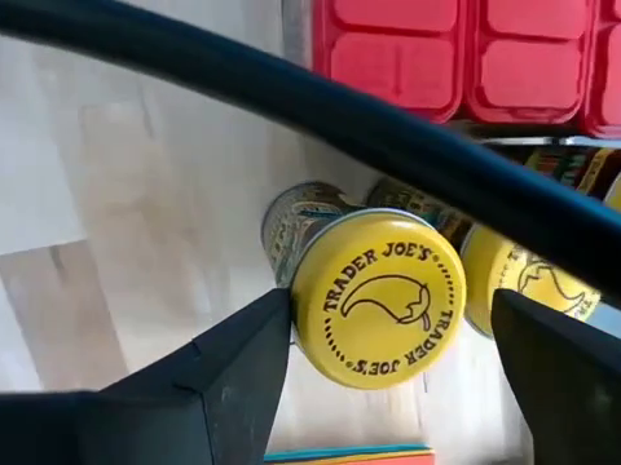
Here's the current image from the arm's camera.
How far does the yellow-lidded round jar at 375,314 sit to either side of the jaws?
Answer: left by 0.2 inches
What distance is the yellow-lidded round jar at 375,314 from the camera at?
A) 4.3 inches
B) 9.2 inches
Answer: A
